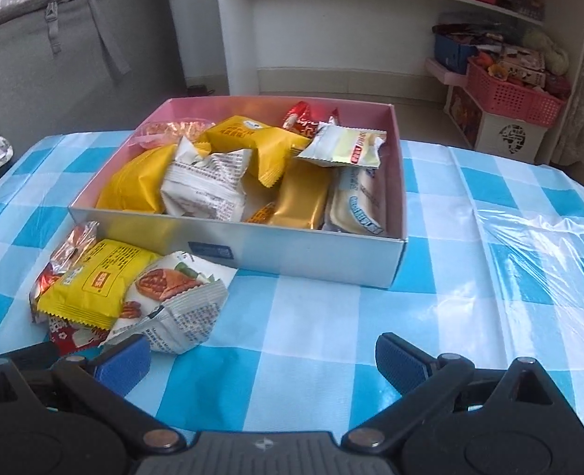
Locate a yellow packet with one point. Answer: 97,281
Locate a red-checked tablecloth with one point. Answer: This image doesn't seem to have a red-checked tablecloth in it.
Compute the norm of the vector from the spot at 300,122 to the white pecan packet at 171,297. (Unit: millimeters) Tell me briefly. Answer: ~219 millimetres
Find a pink basket. Give the pixel, then the depth in millimeters. Answer: 513,92, 739 millimetres
What distance separates the spot at 522,77 from the blue-and-white checked plastic cloth at 475,274? (Unit: millimeters) Tell me briefly. Answer: That's roughly 810 millimetres.
Give me the depth of the spot at 65,333. (Unit: millimeters) Tell me briefly. Answer: 195 millimetres from the camera.
